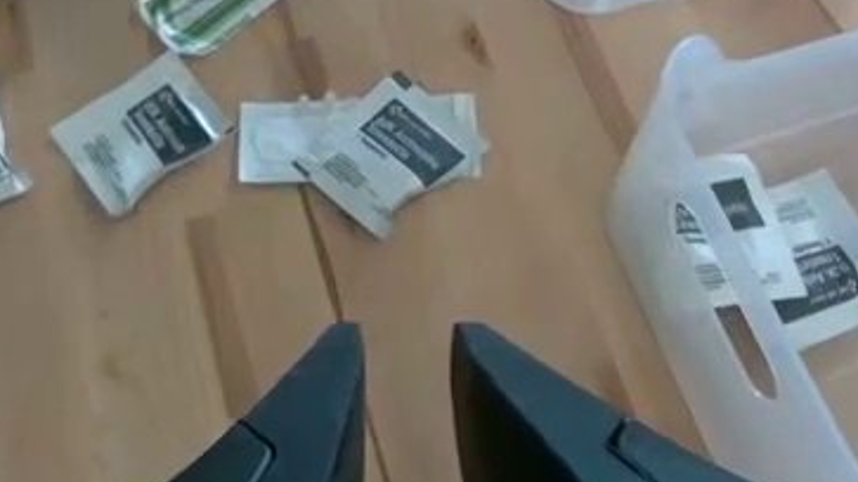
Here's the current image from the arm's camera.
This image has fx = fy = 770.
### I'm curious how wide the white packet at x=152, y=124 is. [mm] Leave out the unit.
55

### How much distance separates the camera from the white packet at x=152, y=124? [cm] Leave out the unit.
29.3

